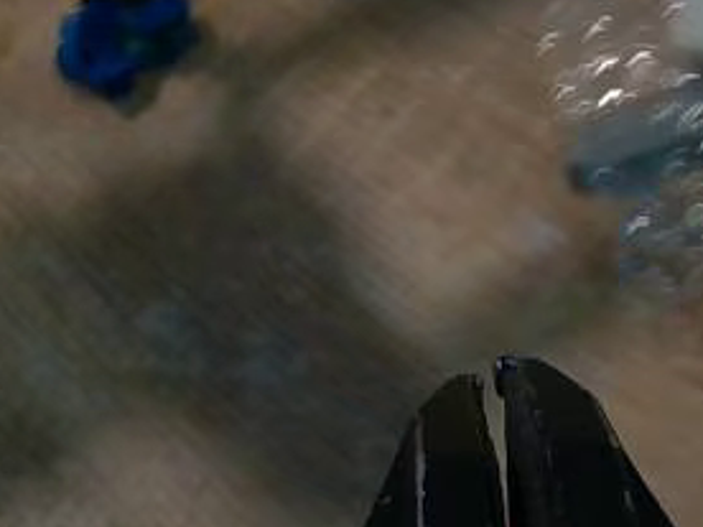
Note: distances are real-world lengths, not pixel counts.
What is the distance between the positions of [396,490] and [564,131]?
162mm

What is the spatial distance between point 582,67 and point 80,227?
5.16 inches

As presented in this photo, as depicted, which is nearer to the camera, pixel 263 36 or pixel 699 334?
pixel 699 334

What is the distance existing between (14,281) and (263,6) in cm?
9.9

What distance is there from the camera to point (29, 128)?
0.946 ft

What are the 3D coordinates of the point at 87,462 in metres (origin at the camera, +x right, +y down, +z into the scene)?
(-0.058, 0.044, 0.231)

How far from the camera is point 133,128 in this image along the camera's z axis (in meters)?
0.278

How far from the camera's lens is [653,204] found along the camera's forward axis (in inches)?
8.46

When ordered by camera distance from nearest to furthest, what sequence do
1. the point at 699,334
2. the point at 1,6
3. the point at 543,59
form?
the point at 699,334, the point at 543,59, the point at 1,6

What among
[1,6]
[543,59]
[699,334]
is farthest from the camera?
[1,6]

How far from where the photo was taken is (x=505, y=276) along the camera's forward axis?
0.223 m

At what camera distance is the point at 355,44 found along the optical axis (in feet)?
0.883

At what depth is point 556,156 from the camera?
9.15 inches

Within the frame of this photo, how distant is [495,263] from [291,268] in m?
0.048

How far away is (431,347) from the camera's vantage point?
0.221 metres

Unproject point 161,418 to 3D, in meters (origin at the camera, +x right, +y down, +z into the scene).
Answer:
(-0.042, 0.034, 0.231)

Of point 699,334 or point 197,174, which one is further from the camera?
point 197,174

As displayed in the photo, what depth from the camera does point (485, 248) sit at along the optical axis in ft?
0.749

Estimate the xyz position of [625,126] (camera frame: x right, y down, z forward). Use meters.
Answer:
(0.062, -0.031, 0.228)

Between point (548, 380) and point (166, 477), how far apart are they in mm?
144

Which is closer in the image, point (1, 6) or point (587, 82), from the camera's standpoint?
point (587, 82)

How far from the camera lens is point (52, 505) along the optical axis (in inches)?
8.96
